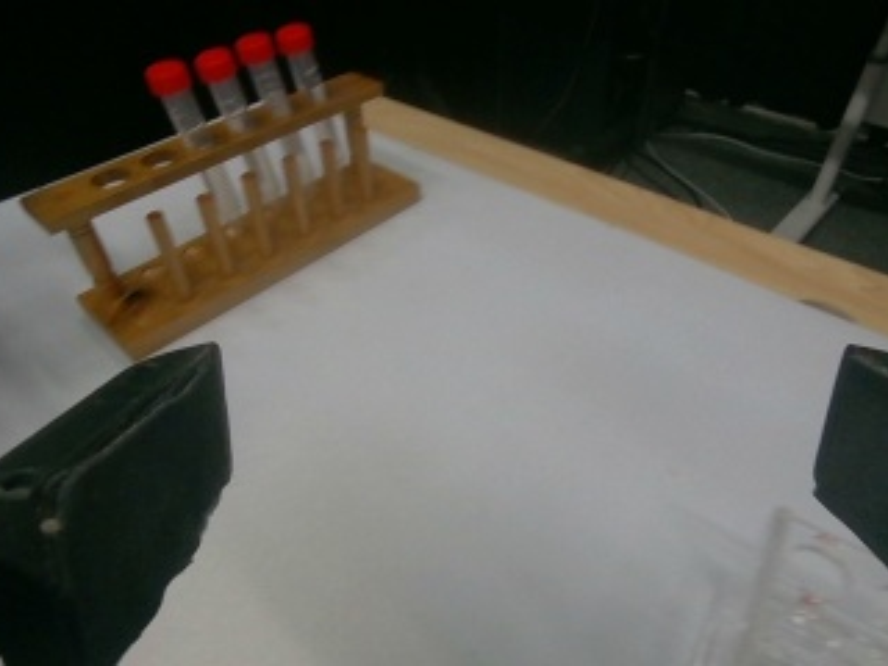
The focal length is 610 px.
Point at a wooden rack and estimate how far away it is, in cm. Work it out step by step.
Pixel: (151, 301)
Endpoints: (90, 273), (369, 158)
Size in the image = sqrt((369 - 90)**2 + (273 - 158)**2) = 302 px
Actual size ~ 19.4 cm
Distance from the camera = focal length * actual size / size in the image = 610 * 19.4 / 302 = 39.2 cm
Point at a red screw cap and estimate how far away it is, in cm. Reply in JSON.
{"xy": [253, 45], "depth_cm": 36.5}
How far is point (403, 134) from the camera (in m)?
0.61
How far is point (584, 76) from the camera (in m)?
1.52
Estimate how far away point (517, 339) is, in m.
0.36
